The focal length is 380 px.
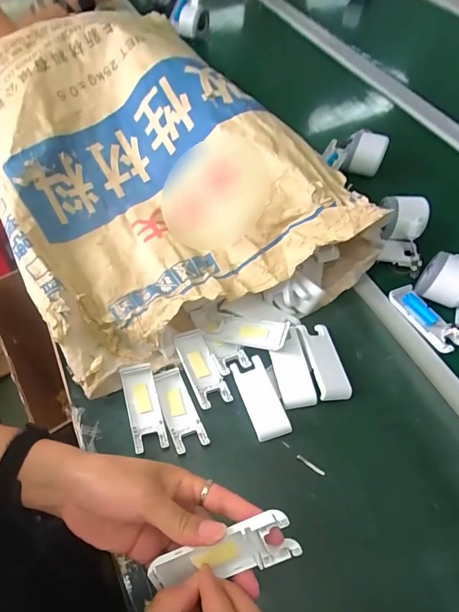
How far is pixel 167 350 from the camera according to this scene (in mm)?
478

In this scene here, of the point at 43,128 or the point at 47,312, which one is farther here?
the point at 43,128

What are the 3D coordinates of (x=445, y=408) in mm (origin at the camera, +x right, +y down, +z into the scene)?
(241, 123, 461)

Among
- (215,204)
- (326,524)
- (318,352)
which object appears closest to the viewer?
(326,524)

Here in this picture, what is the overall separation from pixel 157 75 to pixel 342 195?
12.76 inches

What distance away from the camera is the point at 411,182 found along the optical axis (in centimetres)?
76.0

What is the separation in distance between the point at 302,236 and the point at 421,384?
0.225m

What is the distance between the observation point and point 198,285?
19.81 inches

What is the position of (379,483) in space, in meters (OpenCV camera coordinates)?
(0.153, 0.188, 0.397)

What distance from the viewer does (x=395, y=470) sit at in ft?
1.332

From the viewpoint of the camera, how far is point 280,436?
425mm

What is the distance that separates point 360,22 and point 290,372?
3.927 ft

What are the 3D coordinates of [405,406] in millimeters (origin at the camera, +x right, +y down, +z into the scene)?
(195, 120, 452)

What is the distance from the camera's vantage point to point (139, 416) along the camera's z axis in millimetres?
419

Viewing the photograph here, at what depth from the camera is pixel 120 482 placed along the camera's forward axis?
242mm

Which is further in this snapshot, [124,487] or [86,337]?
[86,337]

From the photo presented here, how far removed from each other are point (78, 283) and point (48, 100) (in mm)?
297

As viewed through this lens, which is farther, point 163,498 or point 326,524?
point 326,524

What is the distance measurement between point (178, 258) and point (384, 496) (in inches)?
14.71

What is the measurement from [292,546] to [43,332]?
0.945 metres

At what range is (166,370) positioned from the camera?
0.461m

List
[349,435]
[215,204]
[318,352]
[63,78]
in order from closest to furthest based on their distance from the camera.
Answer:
[349,435] → [318,352] → [215,204] → [63,78]

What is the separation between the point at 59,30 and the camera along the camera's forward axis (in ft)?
2.259
